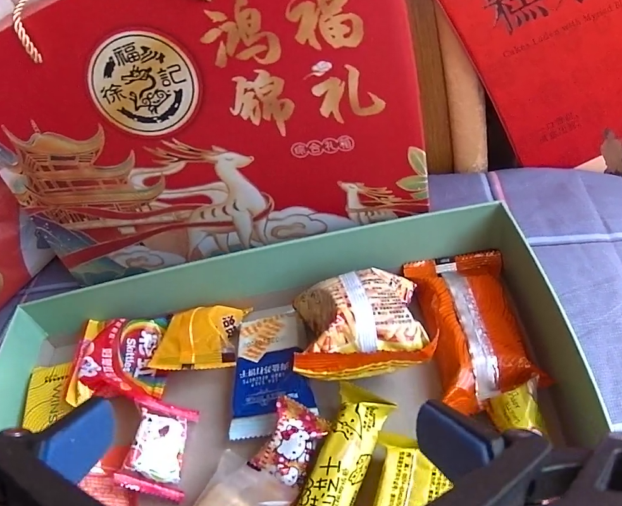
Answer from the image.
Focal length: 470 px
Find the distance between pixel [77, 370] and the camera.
29.9 cm
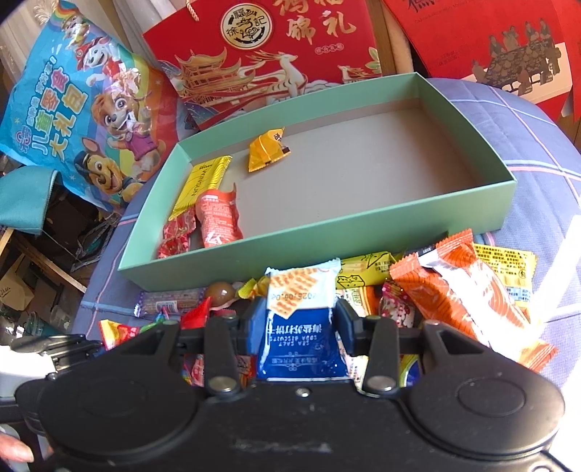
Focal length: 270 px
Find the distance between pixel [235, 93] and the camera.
37.0 cm
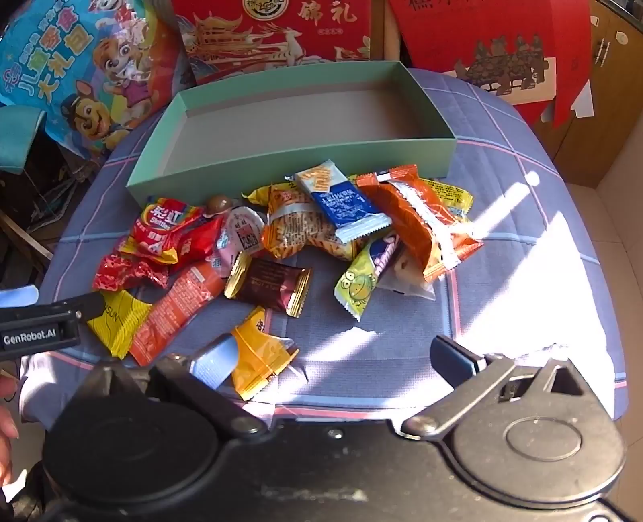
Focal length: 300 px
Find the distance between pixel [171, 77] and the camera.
44.5 cm
